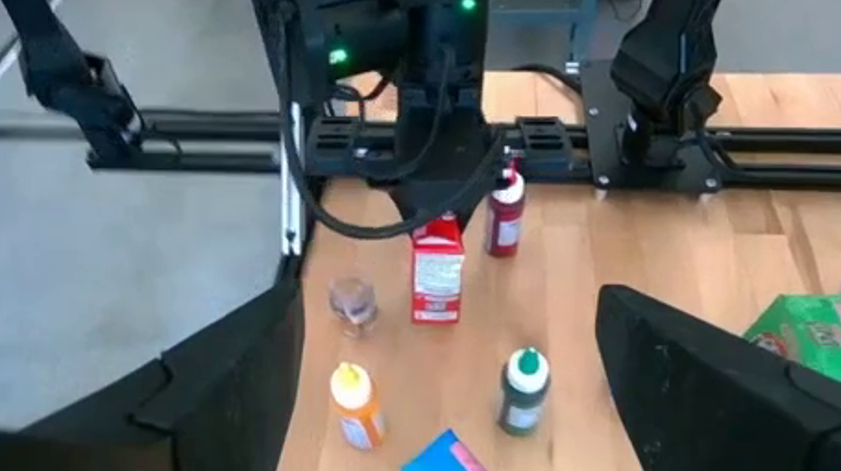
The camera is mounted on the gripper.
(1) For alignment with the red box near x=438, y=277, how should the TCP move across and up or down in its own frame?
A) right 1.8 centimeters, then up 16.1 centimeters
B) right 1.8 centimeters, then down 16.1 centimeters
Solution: B
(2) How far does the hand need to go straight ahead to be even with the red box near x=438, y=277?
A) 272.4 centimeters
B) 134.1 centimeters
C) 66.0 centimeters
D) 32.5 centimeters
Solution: D
